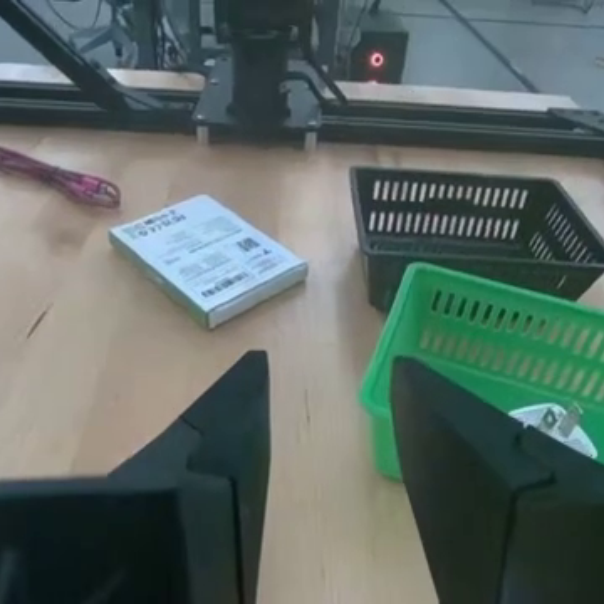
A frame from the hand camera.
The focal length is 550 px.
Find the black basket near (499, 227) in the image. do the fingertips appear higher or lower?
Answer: In the image, the fingertips appear lower than the black basket near (499, 227).
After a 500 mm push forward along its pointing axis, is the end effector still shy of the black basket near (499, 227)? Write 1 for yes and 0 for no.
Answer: 0
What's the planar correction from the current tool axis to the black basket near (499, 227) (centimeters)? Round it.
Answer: Go 15 cm right and 4 cm down.
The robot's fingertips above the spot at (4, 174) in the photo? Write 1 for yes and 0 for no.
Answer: 0.
